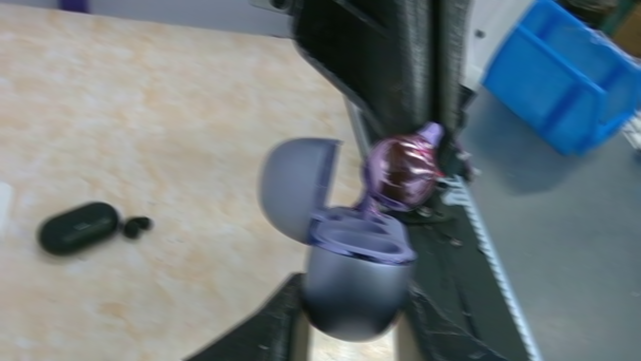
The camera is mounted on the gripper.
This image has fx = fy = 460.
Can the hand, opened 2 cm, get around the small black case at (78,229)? no
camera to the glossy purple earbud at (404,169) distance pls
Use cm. approx. 10.8 cm
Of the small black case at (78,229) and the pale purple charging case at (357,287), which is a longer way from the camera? the small black case
